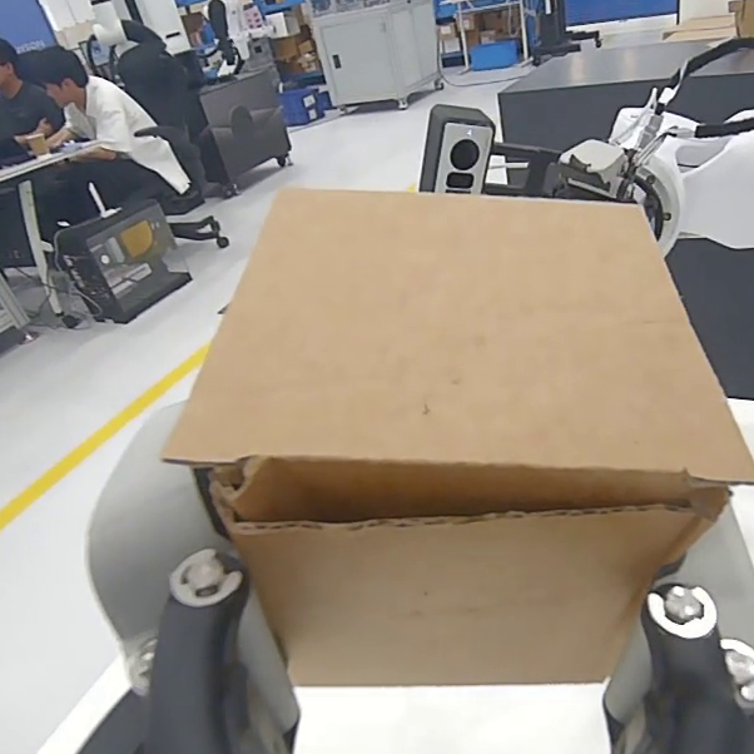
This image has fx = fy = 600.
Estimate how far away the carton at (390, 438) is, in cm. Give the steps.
True size ≈ 8.3 cm
Endpoints: (167, 438), (743, 438)
Size in the image = 743 - 167 = 576 px
Distance from the camera = focal length · true size / size in the image = 600 · 8.3 / 576 = 8.6 cm
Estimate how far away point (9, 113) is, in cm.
253.8
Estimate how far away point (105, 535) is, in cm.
8.7
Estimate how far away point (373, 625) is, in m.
0.114
